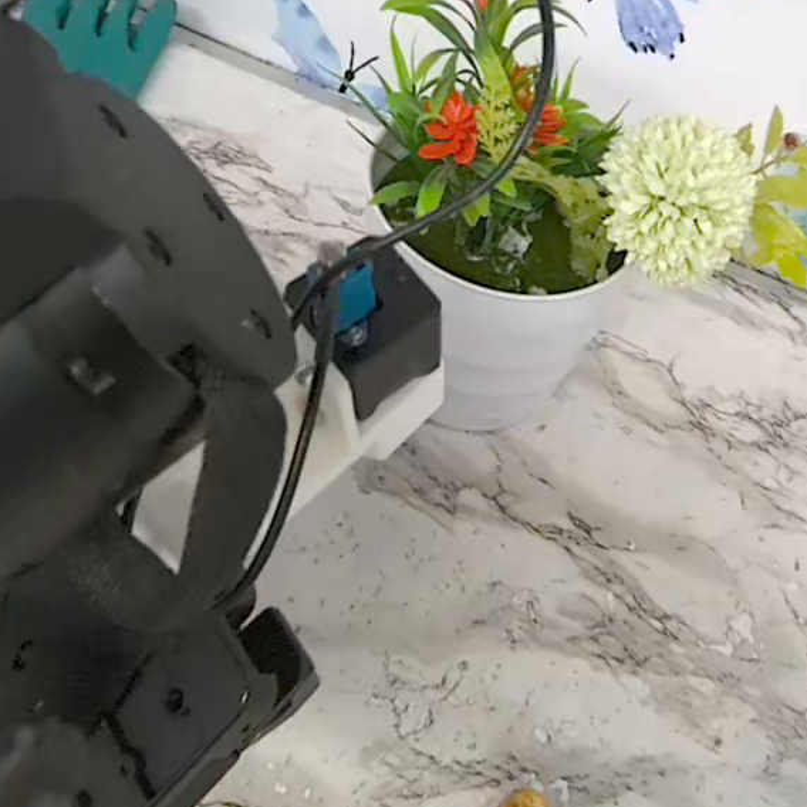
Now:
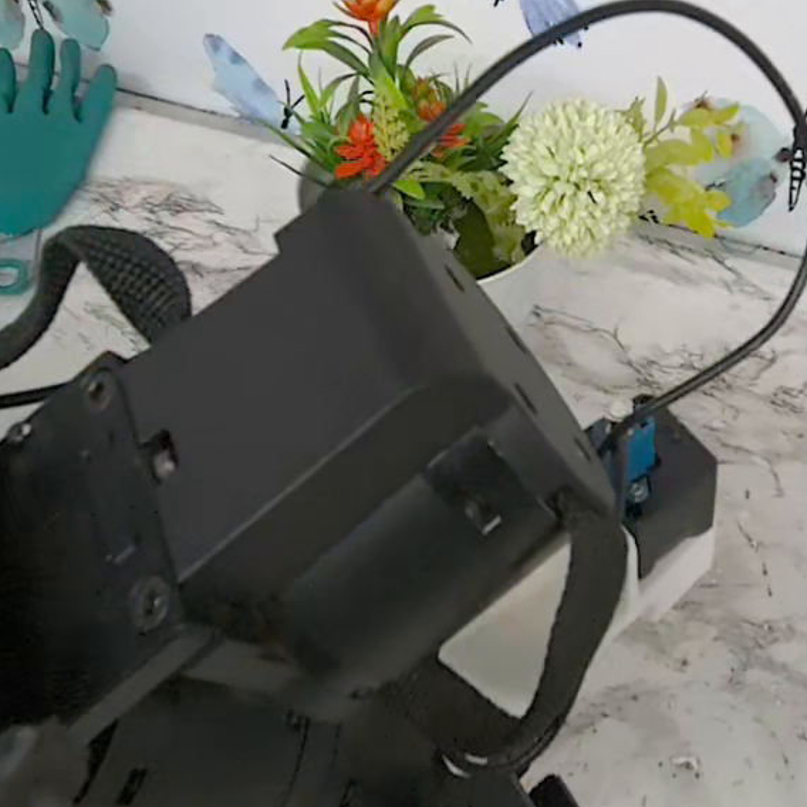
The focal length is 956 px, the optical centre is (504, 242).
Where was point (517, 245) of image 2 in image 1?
[602, 262]
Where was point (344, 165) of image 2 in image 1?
[430, 145]
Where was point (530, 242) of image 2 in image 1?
[618, 261]
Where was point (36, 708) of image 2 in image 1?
moved
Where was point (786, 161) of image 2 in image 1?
out of view
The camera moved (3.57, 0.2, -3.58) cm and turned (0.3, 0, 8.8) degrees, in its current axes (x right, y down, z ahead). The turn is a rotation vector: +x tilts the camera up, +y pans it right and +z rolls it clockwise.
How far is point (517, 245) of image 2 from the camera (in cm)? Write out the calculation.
Match in image 1: (602, 262)
Lens distortion: small
With the camera's turn undone = (602, 262) rotated by (-0.3, 0, -8.8) degrees = (604, 252)
Parallax in x = 604 - 517 = 87 px
Pixels from centre = 604 - 504 = 100 px
Depth = (focal length * move right - pixels from centre * move ahead) / parallax = (956 * 3.57 - 100 * (-3.58)) / 87 = (3412.92 - (-358)) / 87 = 3770.92 / 87 = 43.3 cm
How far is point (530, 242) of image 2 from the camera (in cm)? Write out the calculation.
Match in image 1: (618, 261)
Lens distortion: small
With the camera's turn undone = (618, 261) rotated by (-0.3, 0, -8.8) degrees = (620, 248)
Parallax in x = 620 - 530 = 90 px
Pixels from centre = 620 - 504 = 116 px
Depth = (focal length * move right - pixels from centre * move ahead) / parallax = (956 * 3.57 - 116 * (-3.58)) / 90 = (3412.92 - (-415.28)) / 90 = 3828.2 / 90 = 42.5 cm
